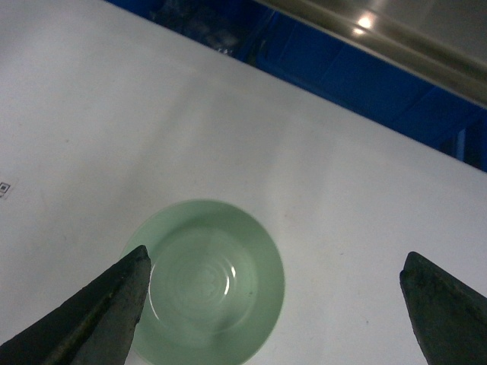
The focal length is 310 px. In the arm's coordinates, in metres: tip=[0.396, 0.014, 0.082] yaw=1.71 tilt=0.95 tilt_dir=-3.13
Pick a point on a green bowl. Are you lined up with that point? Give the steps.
Green bowl: pixel (206, 277)
Where the gripper would land if lowered vertically: (226, 297)
Offset right in the image ≈ -0.017 m
Offset up in the image ≈ 0.015 m
Image right, in the arm's axes = (cos(yaw), sin(yaw)) = (cos(1.71), sin(1.71)) = (-0.139, 0.990)
Image up, in the arm's axes = (-sin(yaw), cos(yaw)) = (-0.990, -0.139)
Move = offset right × image right + offset up × image up = -0.017 × (-0.139, 0.990) + 0.015 × (-0.990, -0.139) = (-0.012, -0.019) m
New position = tip + move = (0.396, 0.014) + (-0.012, -0.019) = (0.384, -0.005) m
Distance to move = √((-0.012)² + (-0.019)²) = 0.022 m
Lined up (within 0.02 m)? 0.022 ≥ 0.02, so no
